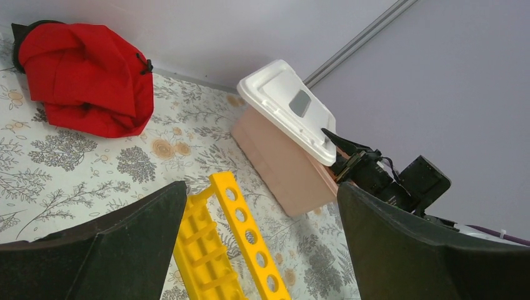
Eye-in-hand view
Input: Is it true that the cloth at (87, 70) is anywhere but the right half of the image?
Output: yes
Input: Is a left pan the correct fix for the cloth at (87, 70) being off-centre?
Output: yes
